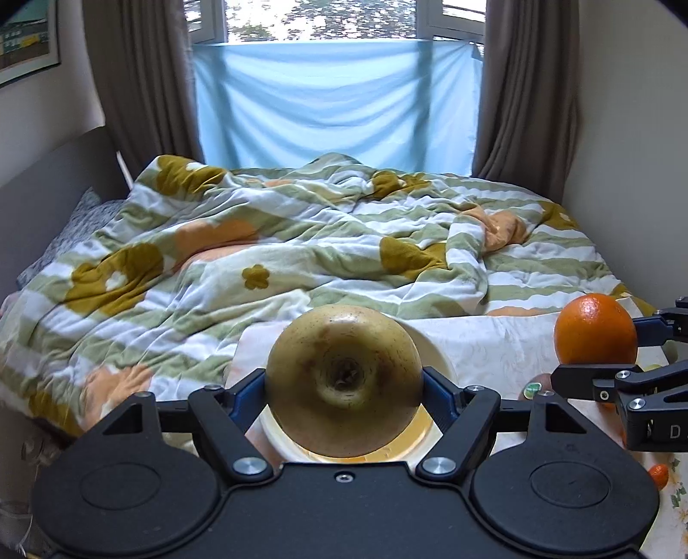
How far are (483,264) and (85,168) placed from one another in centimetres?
151.3

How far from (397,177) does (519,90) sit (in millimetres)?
671

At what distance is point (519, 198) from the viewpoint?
104.7cm

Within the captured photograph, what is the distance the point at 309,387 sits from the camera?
115mm

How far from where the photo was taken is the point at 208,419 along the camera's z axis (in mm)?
77

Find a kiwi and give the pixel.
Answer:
(537, 386)

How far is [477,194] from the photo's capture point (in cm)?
107.1

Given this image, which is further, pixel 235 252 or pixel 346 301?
pixel 235 252

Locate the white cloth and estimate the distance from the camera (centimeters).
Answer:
(486, 343), 36.9 centimeters

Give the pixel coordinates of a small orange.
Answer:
(657,475)

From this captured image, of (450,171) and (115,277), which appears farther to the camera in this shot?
(450,171)

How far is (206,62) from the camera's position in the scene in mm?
1040

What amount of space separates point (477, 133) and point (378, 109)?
1.490ft

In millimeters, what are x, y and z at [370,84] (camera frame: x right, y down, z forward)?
(112, -936, 1158)

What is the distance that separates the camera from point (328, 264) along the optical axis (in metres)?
0.745

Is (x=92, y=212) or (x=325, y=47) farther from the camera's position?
(x=325, y=47)

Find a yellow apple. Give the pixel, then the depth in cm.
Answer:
[344,380], 11.9 cm

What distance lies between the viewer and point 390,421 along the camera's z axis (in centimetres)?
11.6

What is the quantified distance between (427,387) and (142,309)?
2.564 feet

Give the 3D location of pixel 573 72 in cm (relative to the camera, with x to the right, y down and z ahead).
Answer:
(94.6, -94.0, 80.1)

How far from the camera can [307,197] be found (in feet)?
2.960
